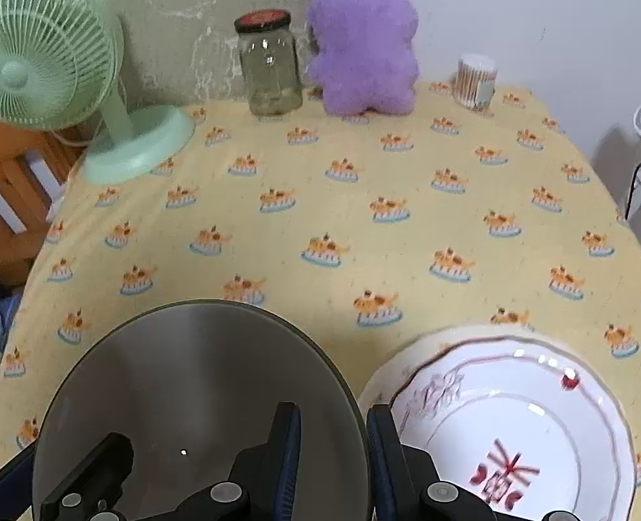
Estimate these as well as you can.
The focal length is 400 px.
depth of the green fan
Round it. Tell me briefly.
From where the picture was taken, the green fan is about 13 inches away.
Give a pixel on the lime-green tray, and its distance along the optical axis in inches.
There isn't a lime-green tray in this view.
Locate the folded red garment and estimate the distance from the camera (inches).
I can't see the folded red garment here.
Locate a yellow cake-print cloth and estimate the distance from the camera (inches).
[398, 261], 14 inches
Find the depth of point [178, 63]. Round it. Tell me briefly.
The distance from the camera to point [178, 63] is 21 inches.
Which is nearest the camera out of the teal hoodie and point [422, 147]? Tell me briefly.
This image doesn't seem to have a teal hoodie in it.
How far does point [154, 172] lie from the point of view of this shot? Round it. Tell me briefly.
Along the camera's viewing axis, point [154, 172] is 18 inches out.
